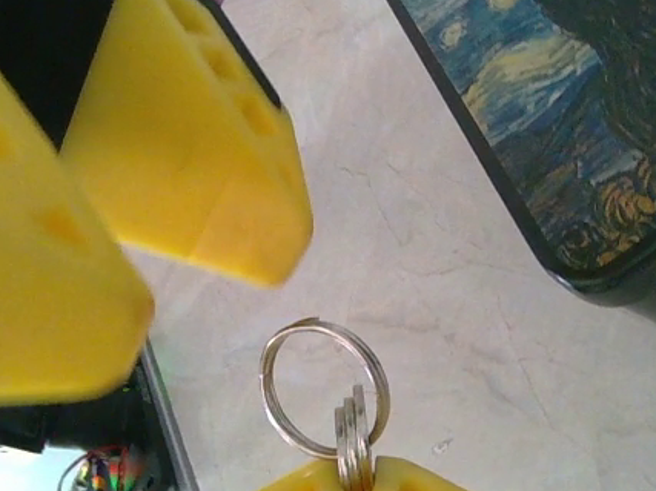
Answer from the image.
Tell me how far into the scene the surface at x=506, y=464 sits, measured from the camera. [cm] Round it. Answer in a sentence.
Along the camera's viewing axis, the surface at x=506, y=464 is 23 cm out.
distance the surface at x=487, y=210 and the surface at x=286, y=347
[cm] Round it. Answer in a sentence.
Measured point to point, the surface at x=487, y=210 and the surface at x=286, y=347 are 16 cm apart.
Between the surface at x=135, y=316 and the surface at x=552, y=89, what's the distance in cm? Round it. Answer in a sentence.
Between the surface at x=135, y=316 and the surface at x=552, y=89, the distance is 13 cm.
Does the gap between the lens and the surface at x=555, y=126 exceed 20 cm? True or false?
false
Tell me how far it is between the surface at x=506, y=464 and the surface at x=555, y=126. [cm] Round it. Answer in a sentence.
distance from the surface at x=506, y=464 to the surface at x=555, y=126 is roughly 14 cm
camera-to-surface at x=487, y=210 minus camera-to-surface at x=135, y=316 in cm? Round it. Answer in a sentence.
The surface at x=487, y=210 sits deeper in the scene than the surface at x=135, y=316, by 21 cm.
